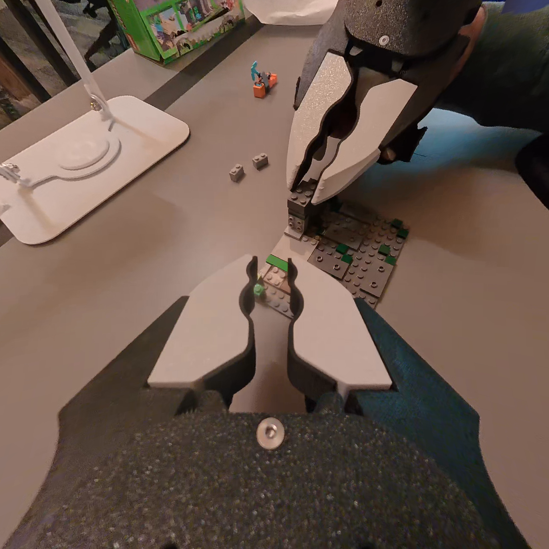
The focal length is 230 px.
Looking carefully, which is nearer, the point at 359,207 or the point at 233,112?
the point at 359,207

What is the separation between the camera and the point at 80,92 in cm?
36.1

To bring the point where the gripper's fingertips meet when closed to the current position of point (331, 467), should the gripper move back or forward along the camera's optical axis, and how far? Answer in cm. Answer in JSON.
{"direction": "back", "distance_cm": 9.9}

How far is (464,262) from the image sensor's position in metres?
0.195

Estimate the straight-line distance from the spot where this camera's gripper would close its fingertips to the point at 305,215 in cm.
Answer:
6.5

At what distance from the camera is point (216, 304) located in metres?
0.090

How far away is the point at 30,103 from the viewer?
1.706 meters

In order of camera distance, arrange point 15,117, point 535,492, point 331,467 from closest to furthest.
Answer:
1. point 331,467
2. point 535,492
3. point 15,117

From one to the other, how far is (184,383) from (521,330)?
0.762 ft

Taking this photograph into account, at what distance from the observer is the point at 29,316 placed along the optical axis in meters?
0.203

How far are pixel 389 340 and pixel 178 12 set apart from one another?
53.8 cm

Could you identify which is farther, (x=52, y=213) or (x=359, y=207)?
(x=52, y=213)

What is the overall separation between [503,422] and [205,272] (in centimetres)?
23.8

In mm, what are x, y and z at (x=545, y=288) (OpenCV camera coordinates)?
(212, 11, 181)

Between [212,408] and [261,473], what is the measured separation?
0.019 m

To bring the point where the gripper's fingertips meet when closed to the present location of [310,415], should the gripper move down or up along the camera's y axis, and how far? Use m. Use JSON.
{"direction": "down", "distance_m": 0.042}

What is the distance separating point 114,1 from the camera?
0.341 m

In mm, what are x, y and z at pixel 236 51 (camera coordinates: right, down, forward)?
(-63, -370, 382)

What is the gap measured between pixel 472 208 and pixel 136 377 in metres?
0.287

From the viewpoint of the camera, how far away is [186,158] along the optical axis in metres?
0.278

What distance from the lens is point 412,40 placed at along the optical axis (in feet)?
0.460

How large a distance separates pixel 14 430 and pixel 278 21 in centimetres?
60.4

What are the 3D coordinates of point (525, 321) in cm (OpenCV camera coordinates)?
(18.7, 3.5, 17.2)

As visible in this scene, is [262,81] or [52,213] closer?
[52,213]

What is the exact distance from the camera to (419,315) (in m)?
0.179

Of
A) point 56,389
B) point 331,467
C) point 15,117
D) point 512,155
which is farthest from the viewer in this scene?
point 15,117

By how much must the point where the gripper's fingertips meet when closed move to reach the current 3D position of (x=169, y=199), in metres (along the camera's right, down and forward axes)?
(-0.113, -0.073, 0.107)
